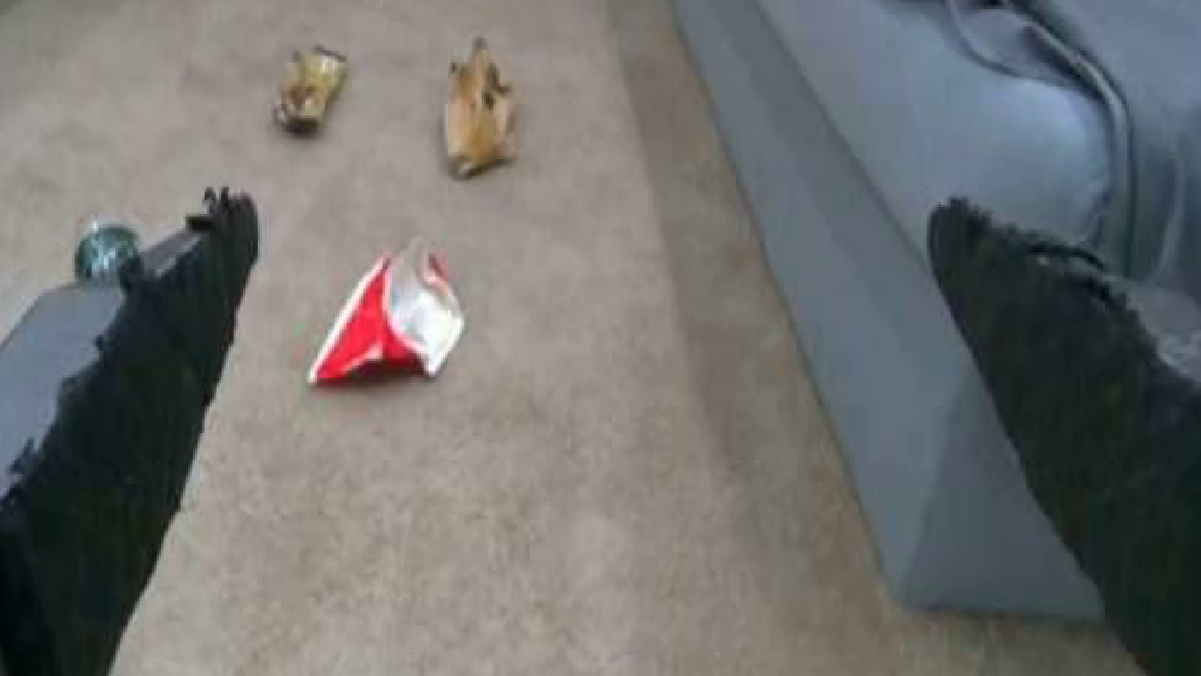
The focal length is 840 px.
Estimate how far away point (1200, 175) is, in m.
0.405
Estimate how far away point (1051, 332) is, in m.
0.098
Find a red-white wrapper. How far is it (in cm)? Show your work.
Position in the image: (402, 315)
Endpoints: (349, 301), (443, 360)
Size in pixels = sqrt((443 - 349)**2 + (360 - 301)**2) = 111 px
Actual size ~ 9.7 cm
Depth = focal length * actual size / size in pixels = 840 * 9.7 / 111 = 73.4 cm
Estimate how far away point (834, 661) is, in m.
0.544
